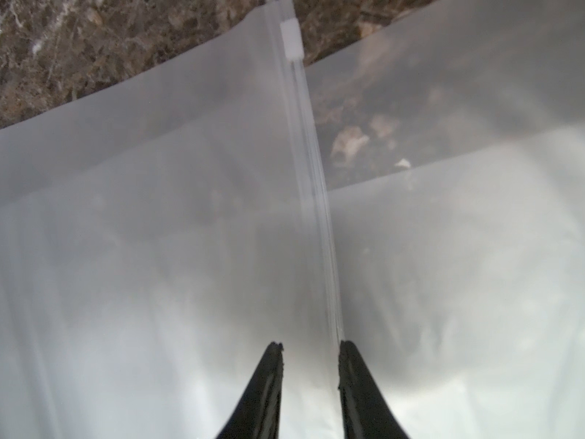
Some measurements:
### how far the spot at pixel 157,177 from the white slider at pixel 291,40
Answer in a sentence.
The spot at pixel 157,177 and the white slider at pixel 291,40 sit about 3.6in from each other.

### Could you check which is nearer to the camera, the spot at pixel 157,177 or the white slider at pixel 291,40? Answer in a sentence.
Comparing the spot at pixel 157,177 and the white slider at pixel 291,40, the smaller distance from the camera belongs to the white slider at pixel 291,40.

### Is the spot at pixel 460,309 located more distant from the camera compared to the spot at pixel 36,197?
no

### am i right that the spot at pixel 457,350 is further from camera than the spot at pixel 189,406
no

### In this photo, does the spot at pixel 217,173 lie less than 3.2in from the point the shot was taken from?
no

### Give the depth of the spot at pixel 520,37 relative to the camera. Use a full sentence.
The distance from the camera to the spot at pixel 520,37 comes out to 3.0in.

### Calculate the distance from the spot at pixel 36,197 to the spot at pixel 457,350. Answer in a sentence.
The spot at pixel 36,197 and the spot at pixel 457,350 sit about 9.8in from each other.

